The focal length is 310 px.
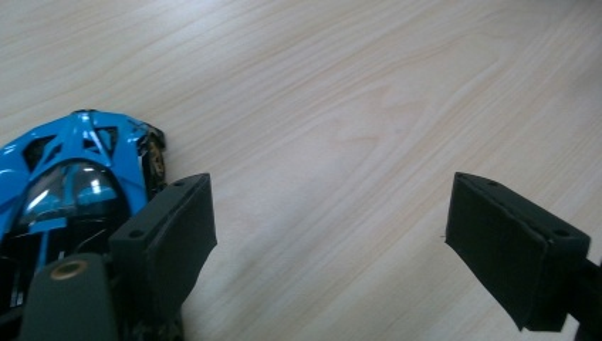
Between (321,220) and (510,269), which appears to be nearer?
(510,269)

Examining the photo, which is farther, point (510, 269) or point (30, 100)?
point (30, 100)

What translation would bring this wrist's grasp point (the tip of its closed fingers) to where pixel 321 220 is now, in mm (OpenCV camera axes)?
(1, 18, 41)

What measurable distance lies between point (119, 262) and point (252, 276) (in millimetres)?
86

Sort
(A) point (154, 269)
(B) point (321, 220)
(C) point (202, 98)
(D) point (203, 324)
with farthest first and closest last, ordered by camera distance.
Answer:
(C) point (202, 98)
(B) point (321, 220)
(D) point (203, 324)
(A) point (154, 269)

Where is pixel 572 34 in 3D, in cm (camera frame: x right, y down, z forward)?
(19.8, -9.9, 22.4)

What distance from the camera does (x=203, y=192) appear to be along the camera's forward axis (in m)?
0.089

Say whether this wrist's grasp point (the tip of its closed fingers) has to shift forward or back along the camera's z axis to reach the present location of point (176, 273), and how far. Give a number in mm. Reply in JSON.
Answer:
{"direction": "back", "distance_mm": 41}

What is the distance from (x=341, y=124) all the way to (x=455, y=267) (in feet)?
0.312

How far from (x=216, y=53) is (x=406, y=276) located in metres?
0.165

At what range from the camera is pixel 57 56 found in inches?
6.95

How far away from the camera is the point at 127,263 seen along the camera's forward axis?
63 millimetres

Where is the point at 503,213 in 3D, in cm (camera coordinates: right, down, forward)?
(4.8, 1.0, 7.3)

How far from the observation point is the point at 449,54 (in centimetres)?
20.5

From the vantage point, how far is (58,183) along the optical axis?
0.123m

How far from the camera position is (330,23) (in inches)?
8.10

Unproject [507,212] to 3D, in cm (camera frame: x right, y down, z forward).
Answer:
(4.9, 1.0, 7.2)

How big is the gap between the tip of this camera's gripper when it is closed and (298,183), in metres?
0.049

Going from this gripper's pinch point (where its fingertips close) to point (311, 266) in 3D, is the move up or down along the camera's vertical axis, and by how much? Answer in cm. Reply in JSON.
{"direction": "down", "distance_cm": 3.8}

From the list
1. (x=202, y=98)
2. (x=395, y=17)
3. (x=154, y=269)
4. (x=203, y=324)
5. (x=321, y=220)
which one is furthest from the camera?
(x=395, y=17)

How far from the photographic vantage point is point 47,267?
6.1cm

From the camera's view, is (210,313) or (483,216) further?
(210,313)

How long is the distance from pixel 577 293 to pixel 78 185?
0.523 ft

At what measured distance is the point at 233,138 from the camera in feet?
0.548

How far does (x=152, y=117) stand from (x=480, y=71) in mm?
206

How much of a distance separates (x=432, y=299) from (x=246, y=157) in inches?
4.55

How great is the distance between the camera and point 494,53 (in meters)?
0.210
